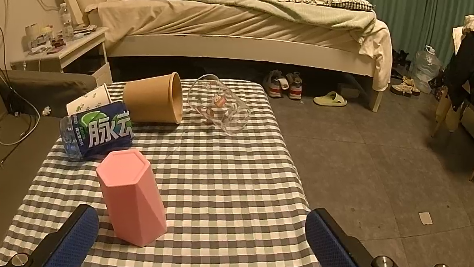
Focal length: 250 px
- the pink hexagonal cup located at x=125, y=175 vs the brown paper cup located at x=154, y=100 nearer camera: the pink hexagonal cup
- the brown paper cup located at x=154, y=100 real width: 7.5 cm
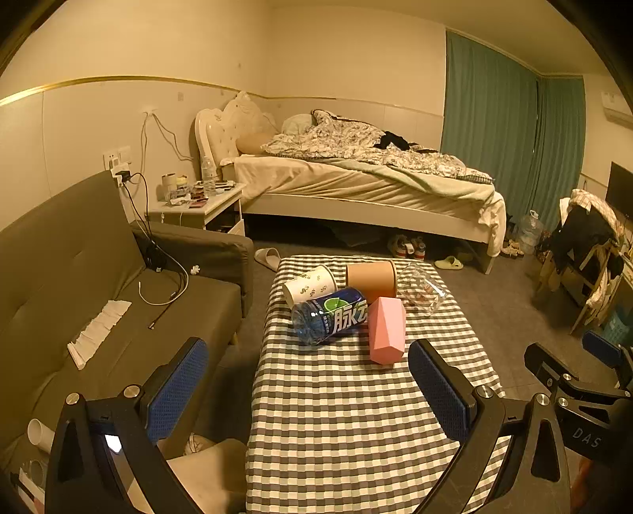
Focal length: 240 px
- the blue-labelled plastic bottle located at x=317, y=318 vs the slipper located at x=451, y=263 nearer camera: the blue-labelled plastic bottle
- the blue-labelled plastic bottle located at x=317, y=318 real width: 6.0 cm
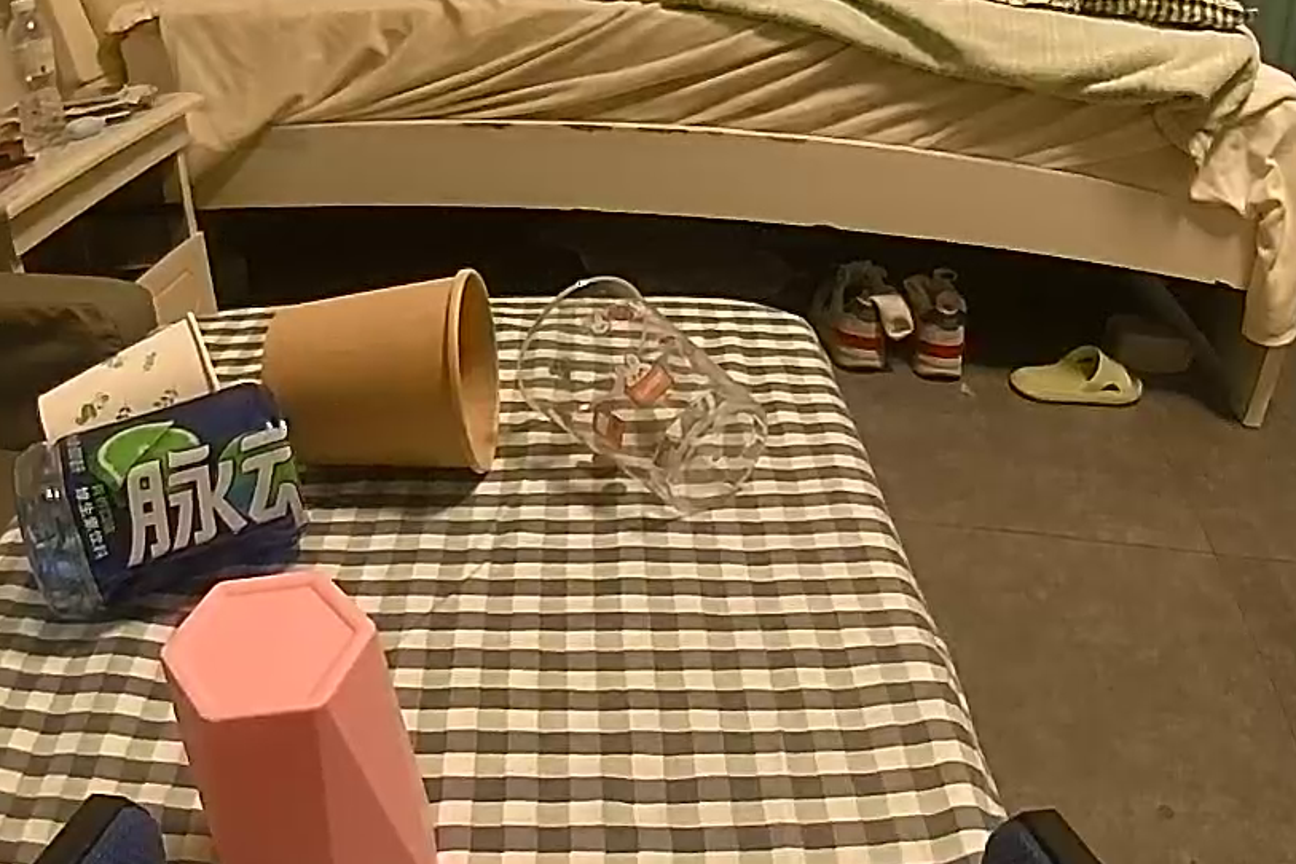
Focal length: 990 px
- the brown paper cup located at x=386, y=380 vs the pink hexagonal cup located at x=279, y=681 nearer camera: the pink hexagonal cup
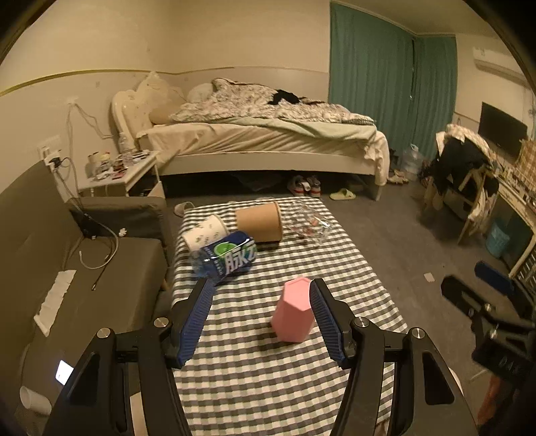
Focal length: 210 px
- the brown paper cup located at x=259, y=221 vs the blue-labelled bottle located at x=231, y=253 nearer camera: the blue-labelled bottle
